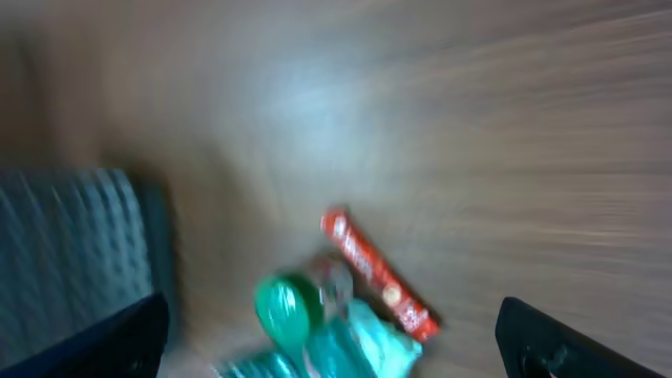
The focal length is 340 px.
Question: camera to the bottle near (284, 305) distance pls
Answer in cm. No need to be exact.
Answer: 31 cm

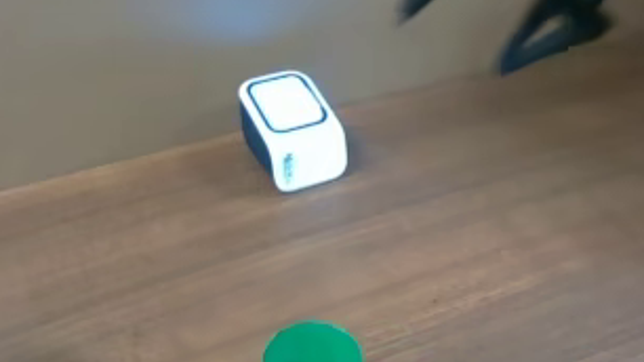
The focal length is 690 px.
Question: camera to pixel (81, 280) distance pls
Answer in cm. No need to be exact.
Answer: 62 cm

